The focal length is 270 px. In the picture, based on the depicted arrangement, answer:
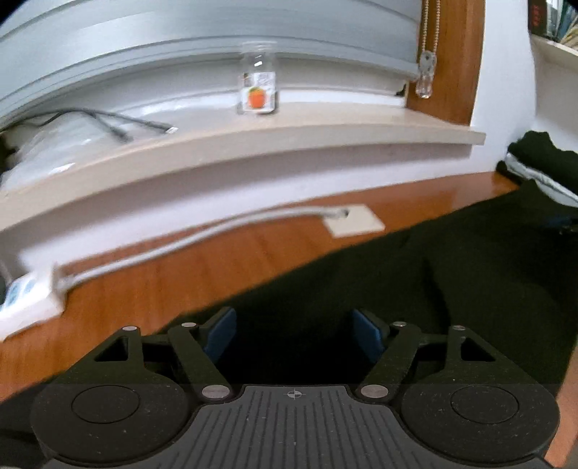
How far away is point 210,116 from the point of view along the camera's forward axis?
0.864 feet

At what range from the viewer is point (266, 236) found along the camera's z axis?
29.1 centimetres

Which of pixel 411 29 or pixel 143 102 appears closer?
pixel 143 102

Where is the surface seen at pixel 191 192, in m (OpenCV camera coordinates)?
(-0.108, -0.058, 0.266)

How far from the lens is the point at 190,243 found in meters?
0.275

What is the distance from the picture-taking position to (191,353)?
0.077m

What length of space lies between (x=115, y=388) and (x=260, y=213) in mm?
269

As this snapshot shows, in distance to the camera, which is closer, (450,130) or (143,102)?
(143,102)

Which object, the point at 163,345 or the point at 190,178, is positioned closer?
the point at 163,345

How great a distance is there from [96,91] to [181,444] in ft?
1.023

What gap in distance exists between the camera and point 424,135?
0.318m

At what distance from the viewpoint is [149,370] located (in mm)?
69

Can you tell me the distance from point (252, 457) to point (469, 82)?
55.2 cm

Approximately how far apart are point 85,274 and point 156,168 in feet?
0.497

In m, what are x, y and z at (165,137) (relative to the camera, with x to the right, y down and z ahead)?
(-0.115, -0.098, 0.208)

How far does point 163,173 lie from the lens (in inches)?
7.38

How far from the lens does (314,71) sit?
0.323m

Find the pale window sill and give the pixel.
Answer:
(253, 140)
